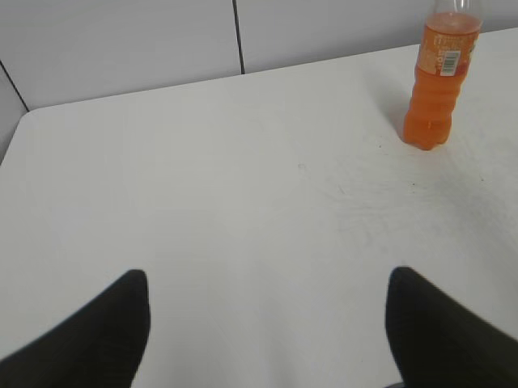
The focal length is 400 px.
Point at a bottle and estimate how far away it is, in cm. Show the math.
Position in the image: (437, 90)
Opposite edges: (416, 65), (463, 79)
Size in pixels = sqrt((463 - 416)^2 + (79 - 65)^2) = 49 px
Physical size: about 5.7 cm
Distance from the camera = focal length * physical size / size in pixels = 400 * 5.7 / 49 = 46.5 cm
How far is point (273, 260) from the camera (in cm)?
43.0
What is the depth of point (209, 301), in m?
0.40
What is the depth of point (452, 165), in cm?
51.5
